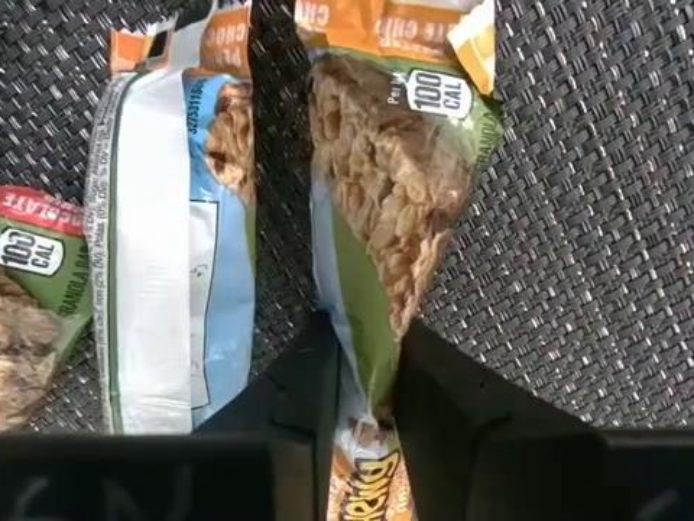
Q: I want to know how far the spot at pixel <110, 223> is from the camera. (Unit: mm)
A: ~79 mm.
Q: Where along the depth axis is the spot at pixel <658, 423>, counting from the camera in mm?
A: ~121 mm.
Q: Give the depth of the spot at pixel <512, 122> relative to the camera. (Unit: mm)
A: ~98 mm.
Q: What distance separates the spot at pixel <508, 96> from the camera in mm?
A: ~97 mm.
Q: Can you tell how far the spot at pixel <103, 350> is from the camera in mm?
A: ~85 mm.
Q: Given 30 mm, is the spot at pixel <185, 327> nearer the camera than that? Reply YES or NO.
A: NO.
